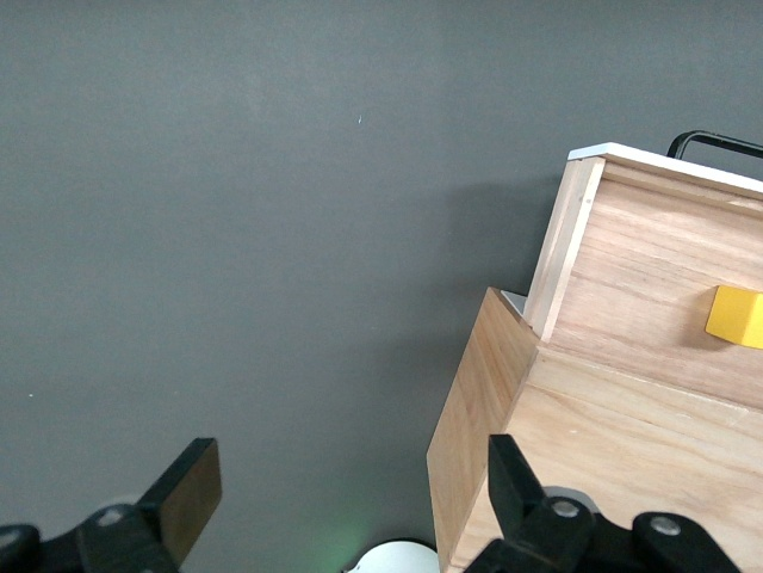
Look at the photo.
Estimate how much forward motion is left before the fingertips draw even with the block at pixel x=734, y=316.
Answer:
10.2 inches.
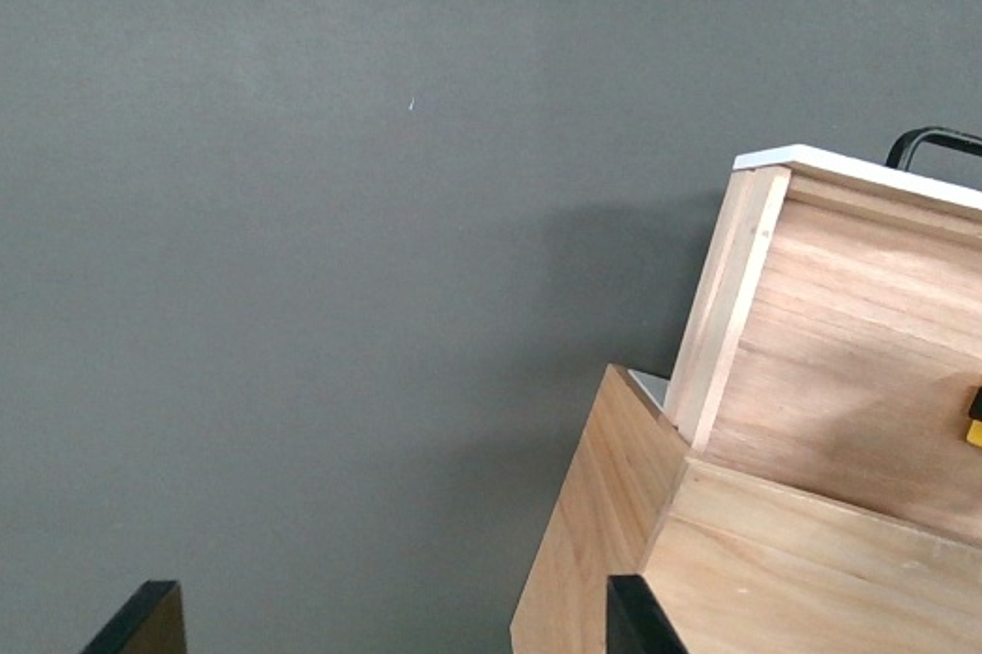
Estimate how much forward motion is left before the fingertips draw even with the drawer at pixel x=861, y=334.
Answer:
11.5 inches.
